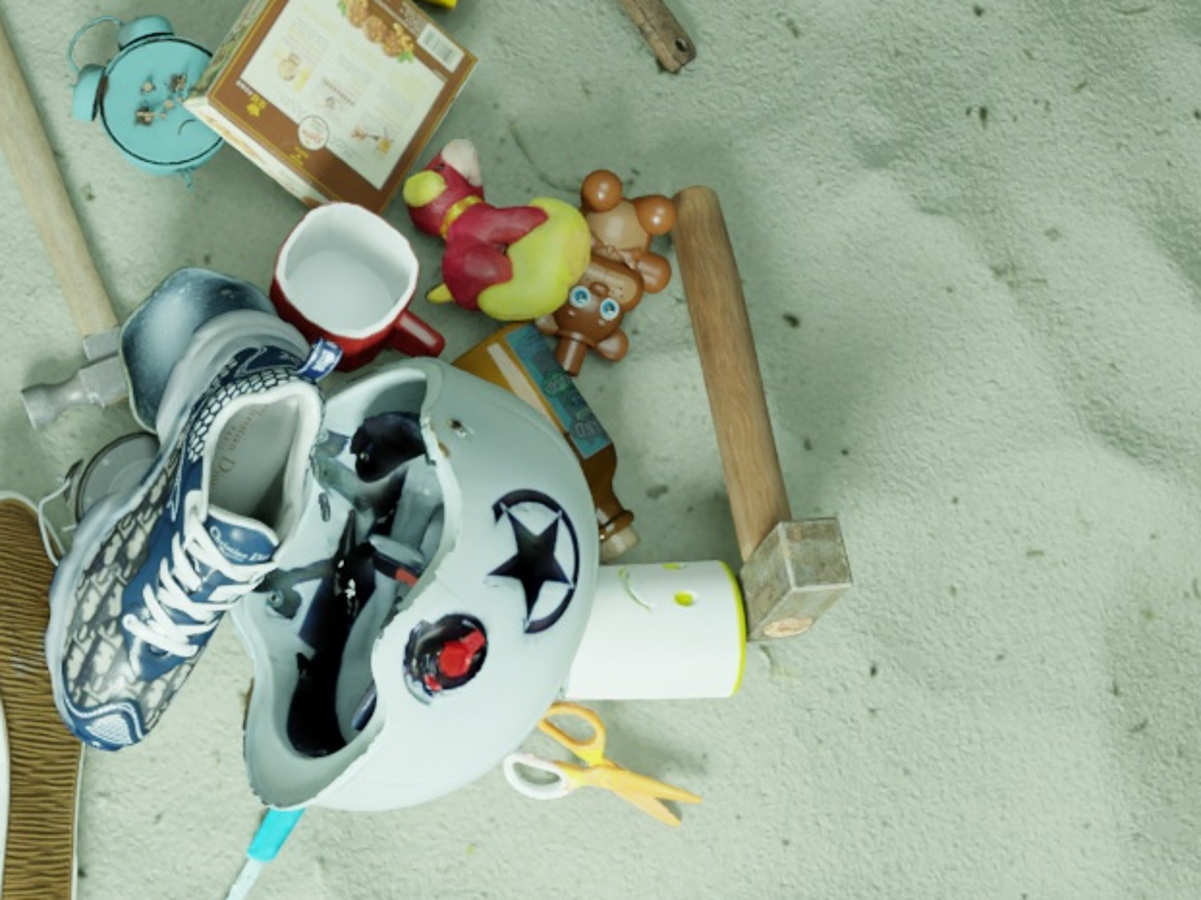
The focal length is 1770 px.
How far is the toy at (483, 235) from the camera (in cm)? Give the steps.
Edge pixels: (414, 225), (588, 225)
True size ~ 11.1 cm
Size in the image = 588 - 414 = 174 px
Depth = focal length * true size / size in the image = 1770 * 11.1 / 174 = 112.9 cm
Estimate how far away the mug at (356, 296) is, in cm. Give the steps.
Edge pixels: (308, 212), (442, 351)
True size ~ 12.1 cm
Size in the image = sqrt((442 - 308)**2 + (351 - 212)**2) = 193 px
Depth = focal length * true size / size in the image = 1770 * 12.1 / 193 = 111.0 cm
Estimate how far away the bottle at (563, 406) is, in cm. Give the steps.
Edge pixels: (483, 339), (637, 541)
True size ~ 15.9 cm
Size in the image = sqrt((637 - 483)**2 + (541 - 339)**2) = 254 px
Depth = focal length * true size / size in the image = 1770 * 15.9 / 254 = 110.8 cm
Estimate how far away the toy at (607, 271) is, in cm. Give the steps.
Edge pixels: (638, 196), (578, 375)
True size ~ 12.2 cm
Size in the image = sqrt((638 - 578)**2 + (375 - 196)**2) = 189 px
Depth = focal length * true size / size in the image = 1770 * 12.2 / 189 = 114.3 cm
